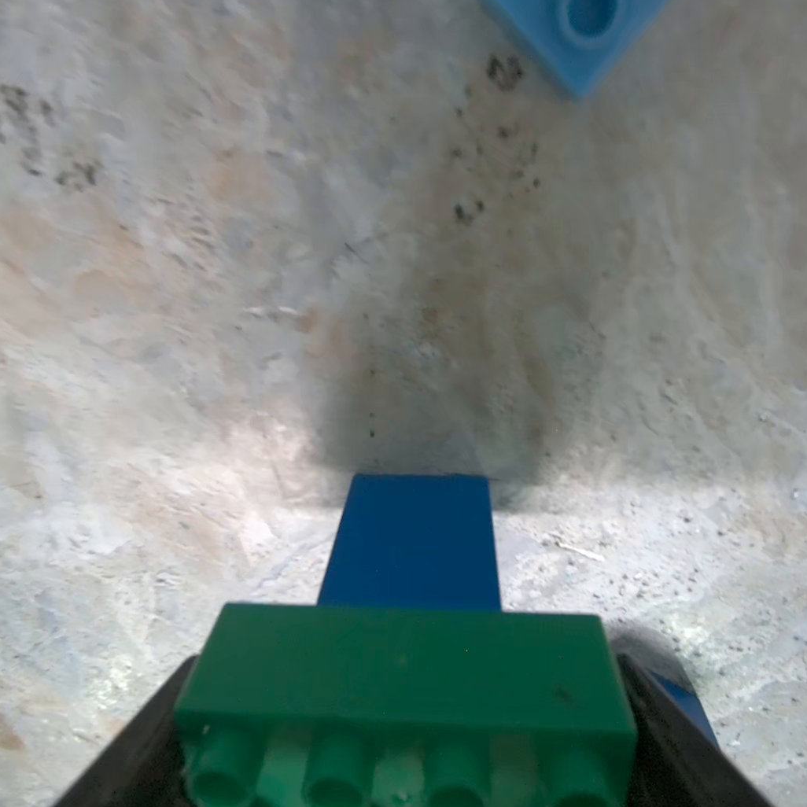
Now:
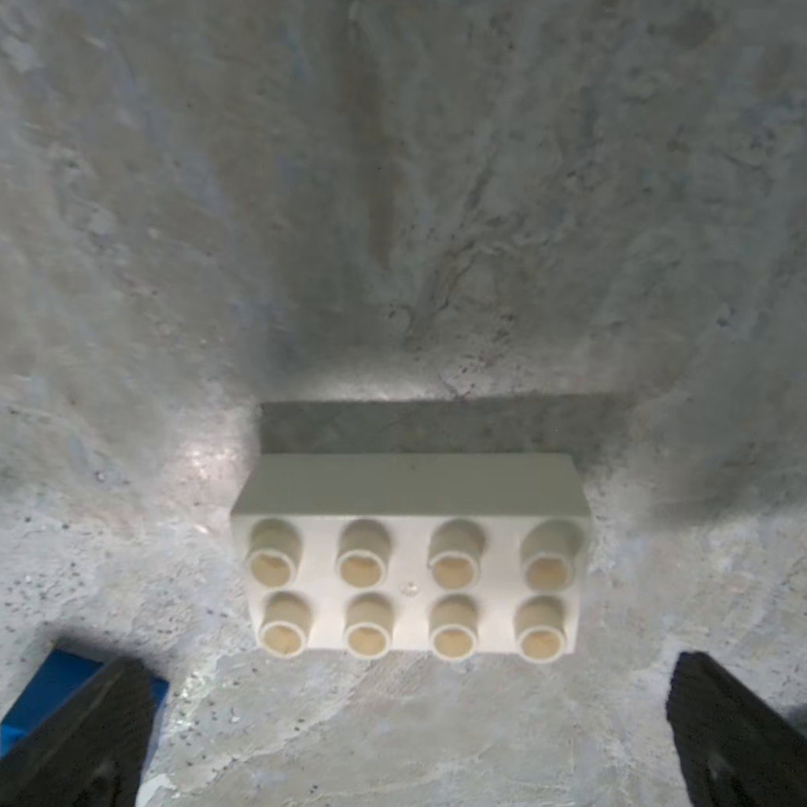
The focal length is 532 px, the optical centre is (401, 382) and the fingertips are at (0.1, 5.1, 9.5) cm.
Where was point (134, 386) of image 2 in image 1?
out of view
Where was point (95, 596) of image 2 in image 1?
[693, 603]
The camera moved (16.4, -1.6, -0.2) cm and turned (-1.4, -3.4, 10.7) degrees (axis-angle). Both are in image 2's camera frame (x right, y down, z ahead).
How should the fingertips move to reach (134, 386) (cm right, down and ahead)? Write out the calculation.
In image 1: out of view, so can't triangulate
Estimated depth ≈ 10.7 cm
Right of the camera = (x − centre x) × depth ÷ focal length = (134 − 401) × 10.7 ÷ 532 = -5.4 cm
Down from the camera = (y − centre y) × depth ÷ focal length = (386 − 382) × 10.7 ÷ 532 = 0.1 cm
Offset = (right, down, depth) − fingertips = (-5.4, 0.1, 10.7) − (0.1, 5.1, 9.5) = (-5.5, -5.0, 1.2) cm
Is that point where the fingertips would close? no
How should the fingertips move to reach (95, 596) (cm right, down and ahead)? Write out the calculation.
In image 1: (693, 603)
Lens distortion: small
Without the rotation = (693, 603) rotated by (1.4, 3.4, -10.7) degrees = (769, 533)
Shift in x = 769 − 95 = 674 px
Pixels from centre = 769 − 401 = 368 px
Depth = (focal length × move right − pixels from centre × move ahead) ÷ shift = (532 × 16.4 − 368 × (-0.2)) ÷ 674 = (8724.8 − (-73.6)) ÷ 674 = 8798.4 ÷ 674 = 13.1 cm
Right of the camera ≈ -7.6 cm
Down from the camera ≈ 4.9 cm
Offset = (right, down, depth) − fingertips = (-7.6, 4.9, 13.1) − (0.1, 5.1, 9.5) = (-7.7, -0.2, 3.6) cm
Is that point where the fingertips would close? no
